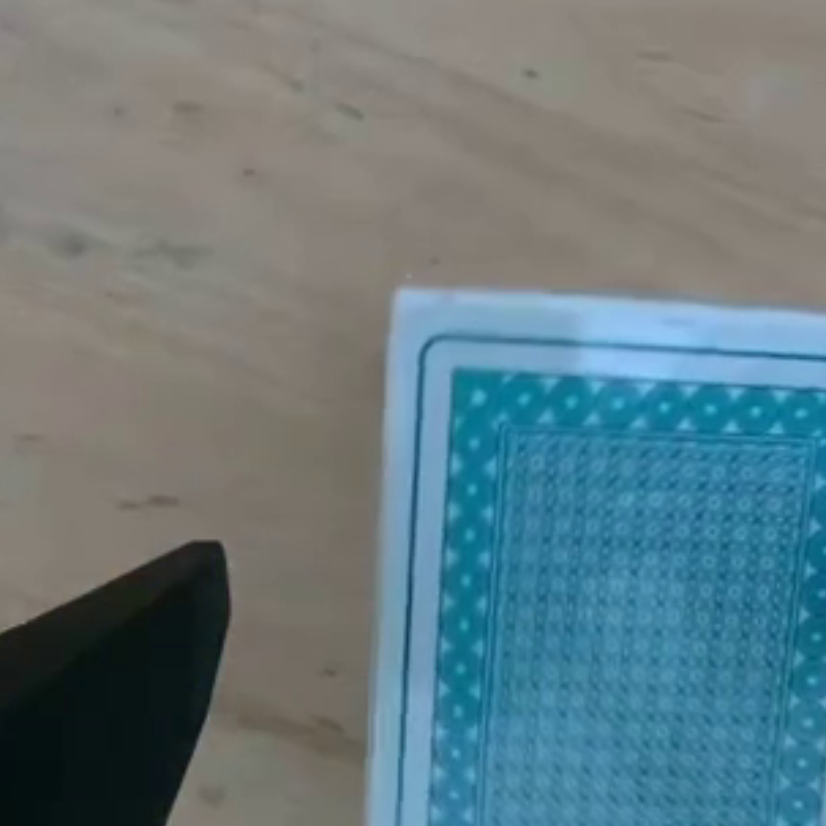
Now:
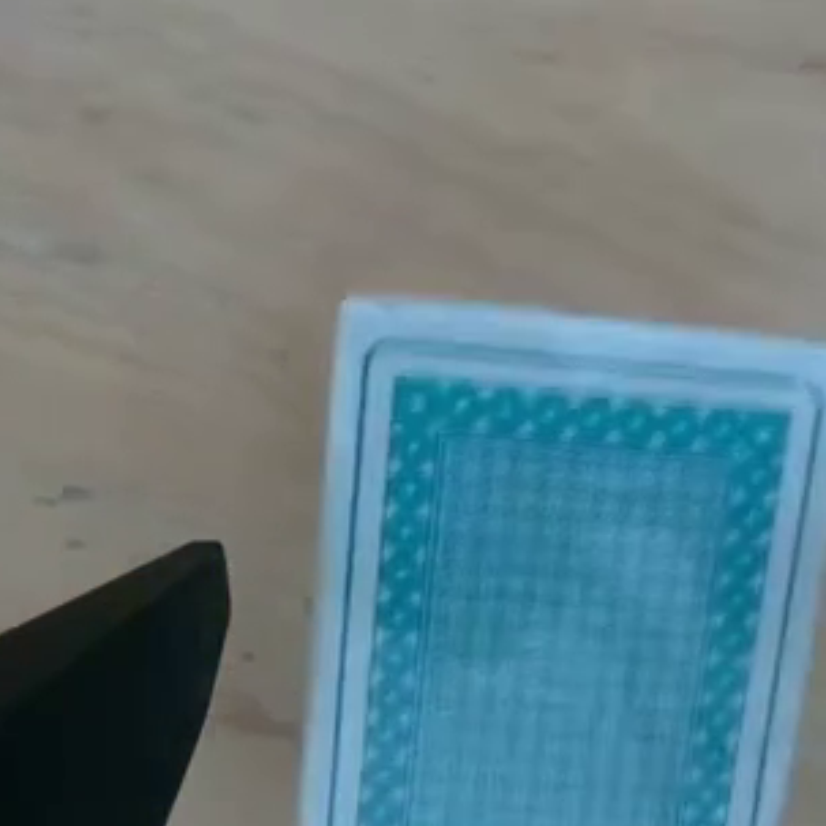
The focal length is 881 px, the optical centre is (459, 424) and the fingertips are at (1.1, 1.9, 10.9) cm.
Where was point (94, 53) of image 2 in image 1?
[193, 47]
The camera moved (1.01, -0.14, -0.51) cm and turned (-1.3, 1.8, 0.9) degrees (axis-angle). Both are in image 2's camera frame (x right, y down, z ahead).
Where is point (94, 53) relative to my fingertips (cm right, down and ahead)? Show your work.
Match in image 1: (193, 47)
Lens distortion: small
Corrected for the turn = (193, 47) rotated by (1.3, -1.8, -0.9) degrees = (153, 24)
Disparity in x = 153 − 94 = 59 px
Pixels from centre = 153 − 459 = -306 px
Depth = (focal length × move right − pixels from centre × move ahead) / disparity = (881 × 1.01 − (-306) × (-0.51)) / 59 = (889.81 − 156.06) / 59 = 733.75 / 59 = 12.4 cm
Right of the camera = (x − centre x) × depth / focal length = (94 − 459) × 12.4 / 881 = -5.1 cm
Down from the camera = (y − centre y) × depth / focal length = (53 − 424) × 12.4 / 881 = -5.2 cm
Offset = (right, down, depth) − fingertips = (-5.1, -5.2, 12.4) − (1.1, 1.9, 10.9) = (-6.2, -7.1, 1.5) cm
Would closing now pinch that exact spot? no
